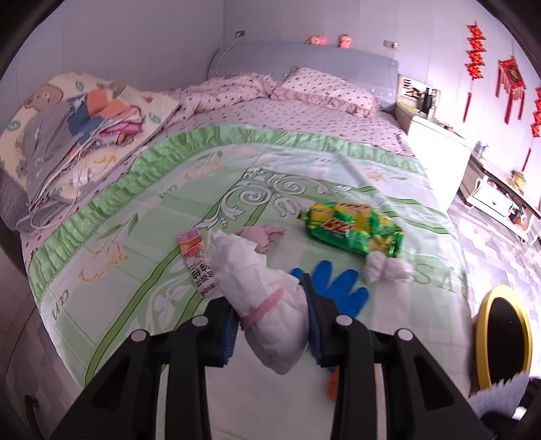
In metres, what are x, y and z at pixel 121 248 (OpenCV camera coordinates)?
(-0.276, 0.033, 0.312)

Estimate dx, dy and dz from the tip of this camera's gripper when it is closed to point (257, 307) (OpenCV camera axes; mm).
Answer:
(-5, -3, -47)

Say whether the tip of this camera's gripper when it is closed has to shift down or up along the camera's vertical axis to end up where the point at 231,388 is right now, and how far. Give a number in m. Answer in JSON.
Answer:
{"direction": "down", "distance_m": 0.139}

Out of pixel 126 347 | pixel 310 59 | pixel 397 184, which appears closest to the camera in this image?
pixel 126 347

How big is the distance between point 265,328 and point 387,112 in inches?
78.85

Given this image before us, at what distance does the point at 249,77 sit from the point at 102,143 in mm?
1328

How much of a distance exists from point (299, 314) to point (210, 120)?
1.054 m

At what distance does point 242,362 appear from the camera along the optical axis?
203mm

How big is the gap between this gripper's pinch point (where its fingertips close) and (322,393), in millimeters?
162

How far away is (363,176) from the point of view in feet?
1.622

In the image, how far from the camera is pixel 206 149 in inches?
25.20

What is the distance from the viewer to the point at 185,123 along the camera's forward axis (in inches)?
34.97

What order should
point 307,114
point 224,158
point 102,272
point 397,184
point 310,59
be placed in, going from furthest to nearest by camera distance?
point 310,59
point 307,114
point 224,158
point 397,184
point 102,272

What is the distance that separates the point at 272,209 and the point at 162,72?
6.562ft

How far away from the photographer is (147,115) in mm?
727

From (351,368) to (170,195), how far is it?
0.478 m

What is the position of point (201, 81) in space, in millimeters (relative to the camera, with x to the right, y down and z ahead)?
(-787, -1714, 1833)

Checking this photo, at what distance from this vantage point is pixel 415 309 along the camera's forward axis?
0.781 ft

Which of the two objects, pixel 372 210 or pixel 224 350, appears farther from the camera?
pixel 372 210

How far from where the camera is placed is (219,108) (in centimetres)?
115.5

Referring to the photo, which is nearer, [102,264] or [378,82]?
[102,264]

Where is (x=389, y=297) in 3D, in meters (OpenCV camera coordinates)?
(0.174, 0.098, 0.258)

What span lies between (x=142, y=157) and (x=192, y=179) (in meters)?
0.237

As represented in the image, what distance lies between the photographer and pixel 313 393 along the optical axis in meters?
0.174

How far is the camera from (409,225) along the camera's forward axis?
1.200ft

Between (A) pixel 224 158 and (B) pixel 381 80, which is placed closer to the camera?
(A) pixel 224 158

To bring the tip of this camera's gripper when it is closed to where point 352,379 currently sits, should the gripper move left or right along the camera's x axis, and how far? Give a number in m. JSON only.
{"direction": "right", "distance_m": 0.025}
